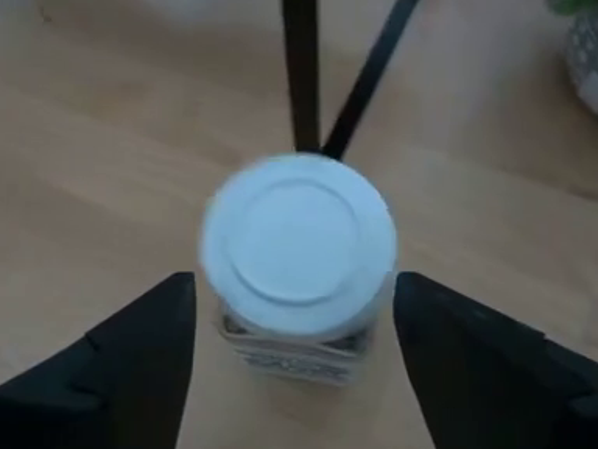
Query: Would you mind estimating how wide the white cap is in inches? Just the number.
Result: 1.7
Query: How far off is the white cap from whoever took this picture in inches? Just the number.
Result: 4.3
